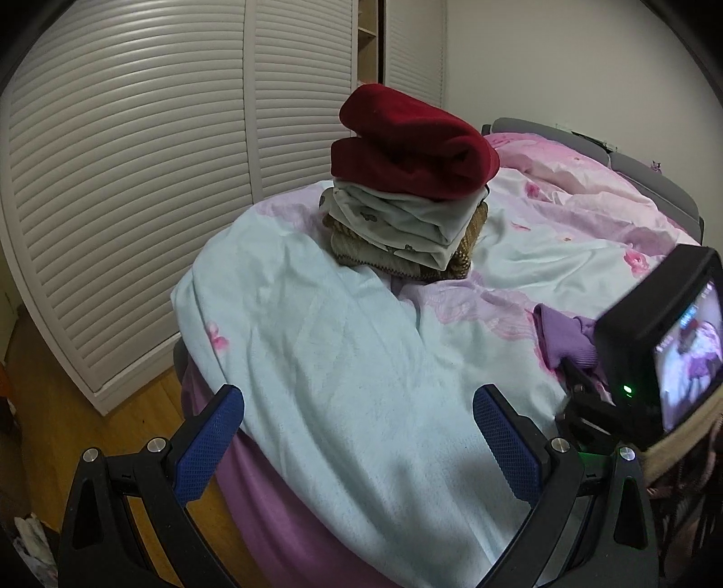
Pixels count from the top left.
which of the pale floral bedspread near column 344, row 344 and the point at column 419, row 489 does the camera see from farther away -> the pale floral bedspread near column 344, row 344
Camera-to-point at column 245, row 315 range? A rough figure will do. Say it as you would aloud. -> eleven inches
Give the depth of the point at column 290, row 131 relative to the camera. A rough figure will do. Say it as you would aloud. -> thirty-seven inches
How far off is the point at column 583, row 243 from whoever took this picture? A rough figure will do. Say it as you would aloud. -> thirteen inches
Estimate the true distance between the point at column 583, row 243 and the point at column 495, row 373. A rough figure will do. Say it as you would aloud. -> thirteen inches
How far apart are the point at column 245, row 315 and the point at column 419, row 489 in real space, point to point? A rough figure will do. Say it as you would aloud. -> nine inches
